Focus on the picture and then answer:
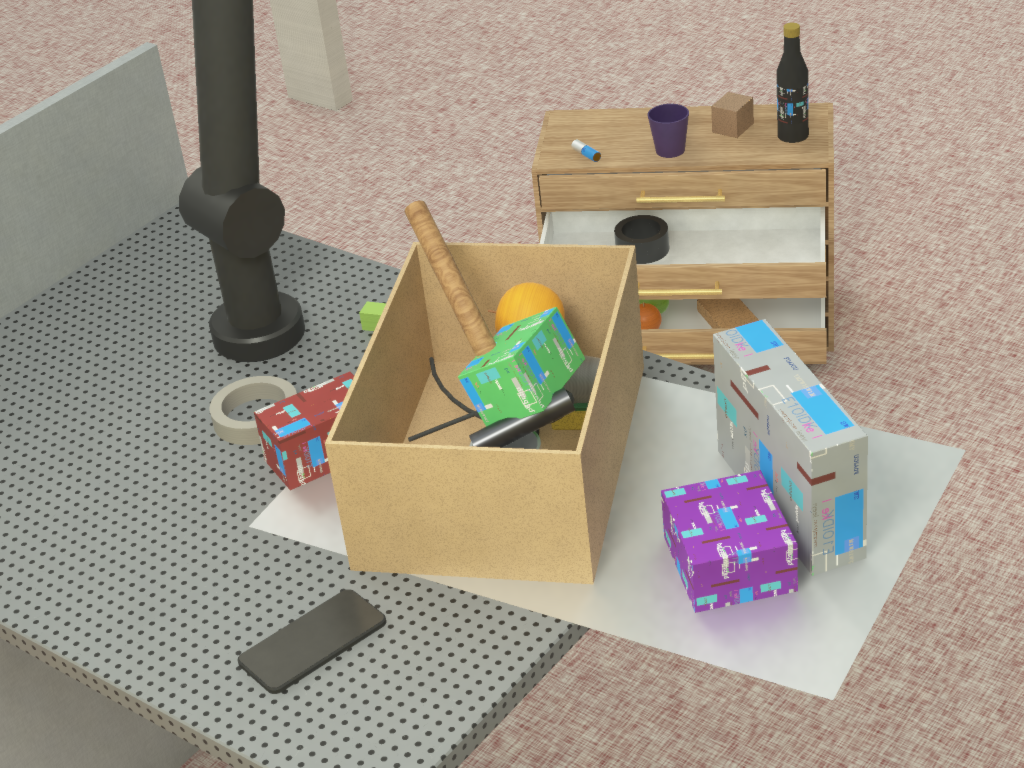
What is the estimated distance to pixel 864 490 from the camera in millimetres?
1838

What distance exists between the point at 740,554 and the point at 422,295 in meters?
0.561

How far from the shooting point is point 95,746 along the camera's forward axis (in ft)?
9.288

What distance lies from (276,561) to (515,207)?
96.59 inches

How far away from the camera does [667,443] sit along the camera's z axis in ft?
6.817

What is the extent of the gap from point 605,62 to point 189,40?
1.231 m

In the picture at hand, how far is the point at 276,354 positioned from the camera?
7.511ft

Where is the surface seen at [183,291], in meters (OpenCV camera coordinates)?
(-0.432, -0.122, 2.443)

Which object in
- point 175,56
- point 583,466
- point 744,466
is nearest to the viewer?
point 583,466

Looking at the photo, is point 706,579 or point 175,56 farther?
point 175,56

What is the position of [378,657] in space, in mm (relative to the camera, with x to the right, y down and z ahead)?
(-133, 272, 1848)

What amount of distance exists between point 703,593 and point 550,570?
0.537 feet

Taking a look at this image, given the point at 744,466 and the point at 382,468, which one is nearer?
the point at 382,468

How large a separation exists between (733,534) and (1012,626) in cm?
140.0

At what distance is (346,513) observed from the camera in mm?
1910

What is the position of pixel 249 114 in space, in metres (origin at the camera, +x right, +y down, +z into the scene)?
(-0.304, -0.312, 2.149)

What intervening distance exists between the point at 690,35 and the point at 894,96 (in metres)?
0.649

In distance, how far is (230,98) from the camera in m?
2.124

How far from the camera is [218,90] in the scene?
6.949ft

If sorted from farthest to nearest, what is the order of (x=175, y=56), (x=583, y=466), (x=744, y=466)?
(x=175, y=56)
(x=744, y=466)
(x=583, y=466)

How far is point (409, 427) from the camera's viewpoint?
214.6 cm

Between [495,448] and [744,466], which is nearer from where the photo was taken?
[495,448]

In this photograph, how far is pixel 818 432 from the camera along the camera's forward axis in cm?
181.0
